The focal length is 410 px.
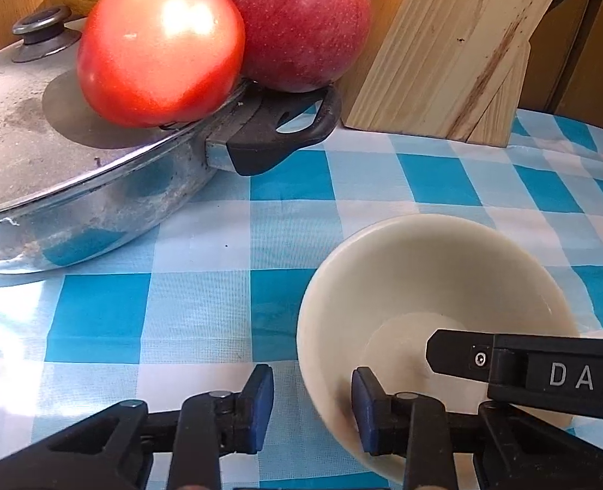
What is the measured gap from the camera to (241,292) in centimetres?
21.0

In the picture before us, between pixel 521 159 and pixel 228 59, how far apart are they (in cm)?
29.3

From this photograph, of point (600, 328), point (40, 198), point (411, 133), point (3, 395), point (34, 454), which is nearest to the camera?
point (34, 454)

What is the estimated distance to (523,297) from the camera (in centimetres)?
15.5

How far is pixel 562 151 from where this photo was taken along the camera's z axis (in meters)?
0.351

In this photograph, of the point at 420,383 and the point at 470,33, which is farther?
the point at 470,33

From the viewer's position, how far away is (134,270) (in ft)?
0.702

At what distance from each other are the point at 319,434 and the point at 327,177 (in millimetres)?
173

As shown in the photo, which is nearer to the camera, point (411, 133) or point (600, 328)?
point (600, 328)

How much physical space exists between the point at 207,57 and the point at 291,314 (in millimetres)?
128

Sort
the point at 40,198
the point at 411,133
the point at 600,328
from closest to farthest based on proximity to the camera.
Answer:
the point at 40,198 → the point at 600,328 → the point at 411,133

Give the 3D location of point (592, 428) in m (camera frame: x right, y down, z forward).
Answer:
(0.162, 0.098, 0.166)

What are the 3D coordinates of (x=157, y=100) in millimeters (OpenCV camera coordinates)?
(-51, -52, 133)

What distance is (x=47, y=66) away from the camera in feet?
0.573

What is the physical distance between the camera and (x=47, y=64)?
0.176 metres

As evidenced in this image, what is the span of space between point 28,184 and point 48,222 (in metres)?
0.021

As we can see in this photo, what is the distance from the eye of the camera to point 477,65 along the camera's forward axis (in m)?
0.277

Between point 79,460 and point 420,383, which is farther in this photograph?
point 420,383

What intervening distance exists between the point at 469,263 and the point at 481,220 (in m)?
0.111

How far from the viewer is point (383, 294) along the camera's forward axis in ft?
0.585

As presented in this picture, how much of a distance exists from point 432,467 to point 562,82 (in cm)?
45.8

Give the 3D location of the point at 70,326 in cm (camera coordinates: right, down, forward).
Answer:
(-12.3, 4.0, 18.7)

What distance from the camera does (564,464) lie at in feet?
0.187
